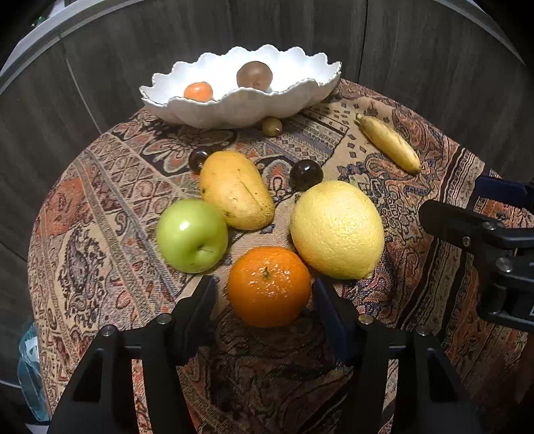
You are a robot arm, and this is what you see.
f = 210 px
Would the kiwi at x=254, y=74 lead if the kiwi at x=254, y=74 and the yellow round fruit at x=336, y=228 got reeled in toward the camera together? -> no
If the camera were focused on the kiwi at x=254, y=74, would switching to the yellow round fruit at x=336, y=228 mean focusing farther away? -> no
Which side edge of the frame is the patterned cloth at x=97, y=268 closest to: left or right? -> left
